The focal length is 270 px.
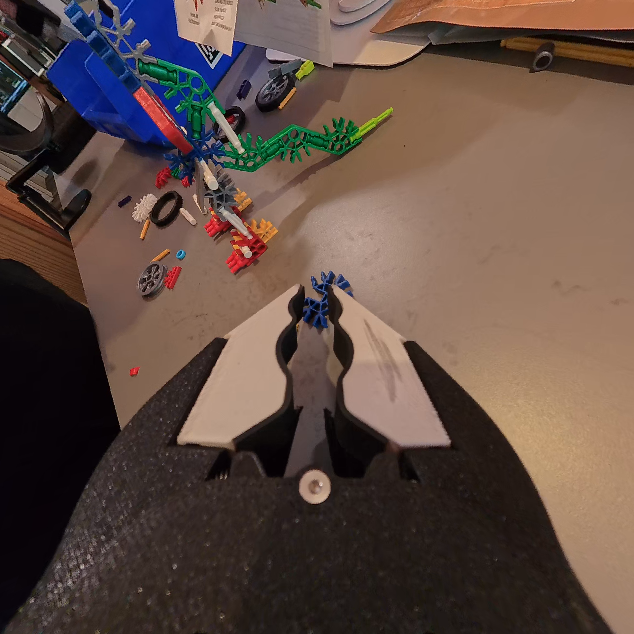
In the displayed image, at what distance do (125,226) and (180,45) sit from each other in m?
0.223

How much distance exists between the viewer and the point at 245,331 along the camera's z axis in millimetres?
100

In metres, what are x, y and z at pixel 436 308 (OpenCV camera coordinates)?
(0.065, -0.004, 0.145)

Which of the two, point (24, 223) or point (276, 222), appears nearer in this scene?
point (276, 222)

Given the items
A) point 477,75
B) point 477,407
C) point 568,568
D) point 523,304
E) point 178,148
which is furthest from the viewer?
point 477,75

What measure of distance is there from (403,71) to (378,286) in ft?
0.631

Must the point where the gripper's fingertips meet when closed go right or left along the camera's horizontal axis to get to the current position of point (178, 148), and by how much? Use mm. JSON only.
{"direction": "left", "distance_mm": 81}

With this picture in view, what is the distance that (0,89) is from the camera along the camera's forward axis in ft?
11.408

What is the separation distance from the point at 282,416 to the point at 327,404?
0.088 metres

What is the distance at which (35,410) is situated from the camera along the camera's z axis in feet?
0.683

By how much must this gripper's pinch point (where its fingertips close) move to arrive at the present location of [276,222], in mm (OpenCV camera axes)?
(-35, -65, 71)

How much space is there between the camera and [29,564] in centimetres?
18.6

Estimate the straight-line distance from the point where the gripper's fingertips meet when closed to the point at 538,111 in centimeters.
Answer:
16.7

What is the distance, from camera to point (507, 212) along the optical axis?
0.145 metres

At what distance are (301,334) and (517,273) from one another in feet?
0.404

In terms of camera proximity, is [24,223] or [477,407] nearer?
[477,407]

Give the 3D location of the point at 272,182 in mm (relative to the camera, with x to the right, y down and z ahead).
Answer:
(-41, -123, 243)

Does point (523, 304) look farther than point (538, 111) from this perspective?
No

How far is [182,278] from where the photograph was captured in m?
0.253

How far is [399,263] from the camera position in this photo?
0.163m

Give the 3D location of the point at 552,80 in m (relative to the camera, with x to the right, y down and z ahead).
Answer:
(0.141, -0.141, 0.159)

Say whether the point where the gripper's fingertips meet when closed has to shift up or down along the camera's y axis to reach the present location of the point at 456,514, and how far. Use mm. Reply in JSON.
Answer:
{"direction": "down", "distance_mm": 50}

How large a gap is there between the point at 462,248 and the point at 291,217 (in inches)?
5.13

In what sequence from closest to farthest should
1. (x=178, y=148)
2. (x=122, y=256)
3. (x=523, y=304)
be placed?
1. (x=523, y=304)
2. (x=178, y=148)
3. (x=122, y=256)

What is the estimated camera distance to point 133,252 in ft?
1.025

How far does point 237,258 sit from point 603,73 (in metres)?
0.250

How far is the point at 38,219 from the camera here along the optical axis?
63.5cm
